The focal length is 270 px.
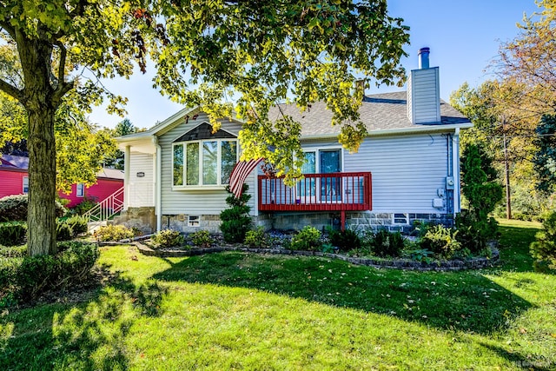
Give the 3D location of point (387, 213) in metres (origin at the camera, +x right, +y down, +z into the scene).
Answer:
(3.80, 0.97, 9.50)

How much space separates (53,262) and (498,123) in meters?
17.8

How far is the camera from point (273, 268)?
231 inches

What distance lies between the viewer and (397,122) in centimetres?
973

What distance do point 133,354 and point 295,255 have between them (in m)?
4.54

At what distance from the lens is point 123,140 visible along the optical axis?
35.2 feet

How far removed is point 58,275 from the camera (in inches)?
186

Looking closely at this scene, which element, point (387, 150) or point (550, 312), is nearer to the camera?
point (550, 312)

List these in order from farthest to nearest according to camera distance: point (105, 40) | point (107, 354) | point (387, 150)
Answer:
point (387, 150), point (105, 40), point (107, 354)

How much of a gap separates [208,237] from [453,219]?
777cm

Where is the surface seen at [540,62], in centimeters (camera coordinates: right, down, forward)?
(993, -463, 1031)

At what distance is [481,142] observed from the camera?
15609 millimetres

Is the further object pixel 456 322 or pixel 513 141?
pixel 513 141

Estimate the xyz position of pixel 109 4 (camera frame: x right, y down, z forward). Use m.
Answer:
(-3.23, -3.45, 5.21)

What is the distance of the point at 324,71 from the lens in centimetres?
509

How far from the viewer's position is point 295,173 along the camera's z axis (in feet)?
16.3

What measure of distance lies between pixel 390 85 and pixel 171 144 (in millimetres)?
8295

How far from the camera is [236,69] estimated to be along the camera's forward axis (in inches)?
203

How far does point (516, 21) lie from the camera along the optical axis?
10789mm

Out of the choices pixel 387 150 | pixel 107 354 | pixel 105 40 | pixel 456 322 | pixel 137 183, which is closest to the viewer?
pixel 107 354

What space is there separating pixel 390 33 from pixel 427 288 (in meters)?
4.08

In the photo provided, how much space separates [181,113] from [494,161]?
16241 millimetres

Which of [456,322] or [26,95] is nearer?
[456,322]
